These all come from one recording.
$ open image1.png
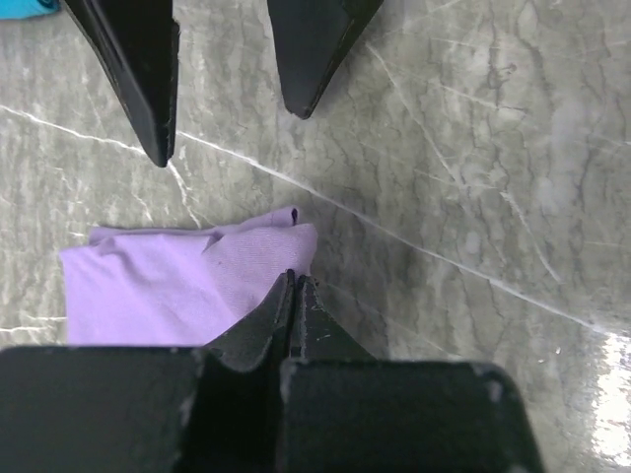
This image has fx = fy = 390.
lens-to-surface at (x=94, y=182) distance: 29 centimeters
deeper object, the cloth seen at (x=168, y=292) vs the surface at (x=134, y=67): the cloth seen at (x=168, y=292)
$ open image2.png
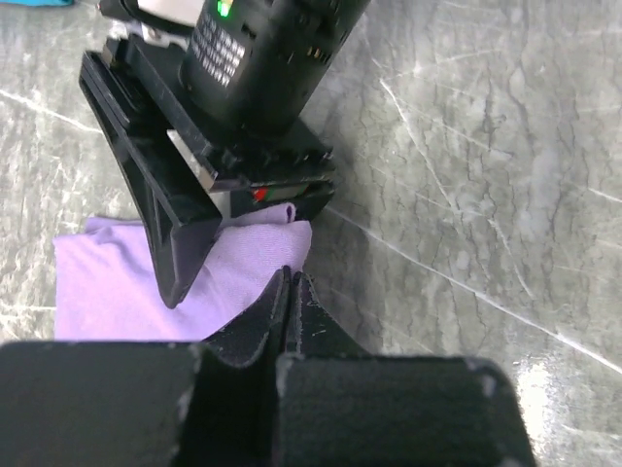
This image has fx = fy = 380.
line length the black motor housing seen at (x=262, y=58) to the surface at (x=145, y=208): 9 centimeters
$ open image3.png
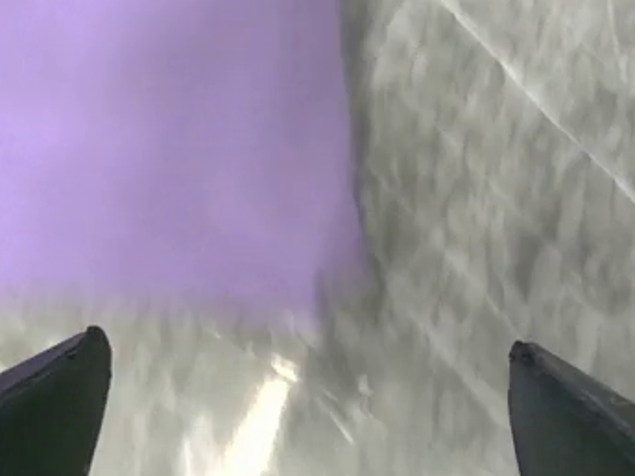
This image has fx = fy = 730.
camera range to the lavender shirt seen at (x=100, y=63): 32 centimeters
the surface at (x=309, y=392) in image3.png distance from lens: 31 centimeters
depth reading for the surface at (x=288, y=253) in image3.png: 32 centimeters
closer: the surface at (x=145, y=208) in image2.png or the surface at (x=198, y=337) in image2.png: the surface at (x=145, y=208) in image2.png
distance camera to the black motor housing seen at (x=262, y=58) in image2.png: 14 centimeters
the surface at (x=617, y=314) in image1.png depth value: 16 centimeters
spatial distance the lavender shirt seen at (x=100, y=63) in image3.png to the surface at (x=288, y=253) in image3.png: 12 centimeters
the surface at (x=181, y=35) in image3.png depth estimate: 32 centimeters
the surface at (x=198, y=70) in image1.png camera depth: 25 centimeters
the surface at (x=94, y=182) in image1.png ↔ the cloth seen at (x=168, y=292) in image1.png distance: 12 centimeters
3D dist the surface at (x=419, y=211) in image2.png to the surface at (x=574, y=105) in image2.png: 10 centimeters
